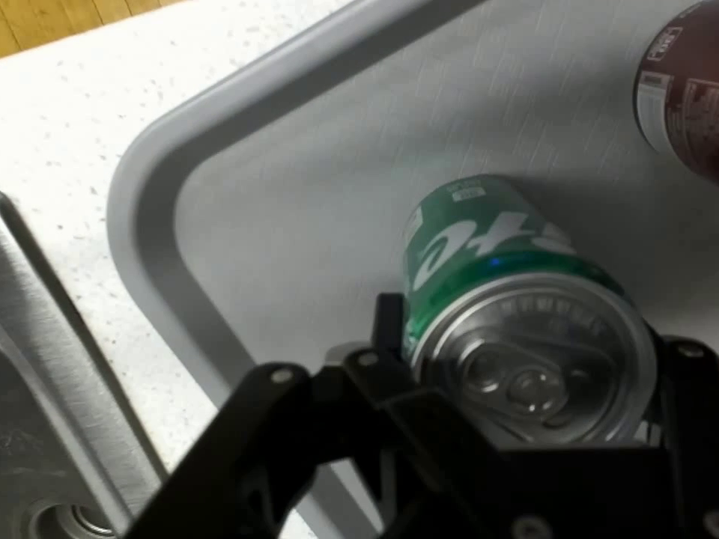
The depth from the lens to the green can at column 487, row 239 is 14.1cm.
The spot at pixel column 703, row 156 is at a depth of 14.4cm.
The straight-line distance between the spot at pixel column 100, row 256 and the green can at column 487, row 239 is 17.7cm.
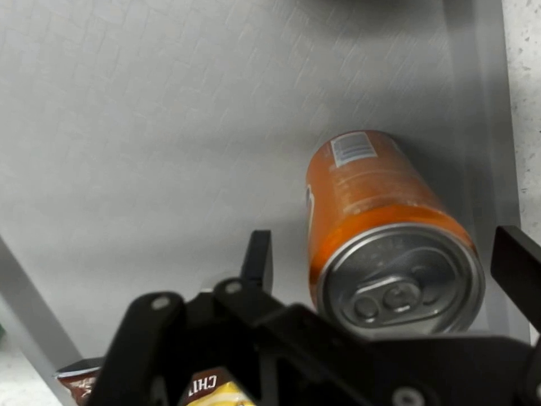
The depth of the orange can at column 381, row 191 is 13.7cm.
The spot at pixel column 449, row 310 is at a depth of 13.3cm.
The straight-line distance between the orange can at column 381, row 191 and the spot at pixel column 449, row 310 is 4.6cm.
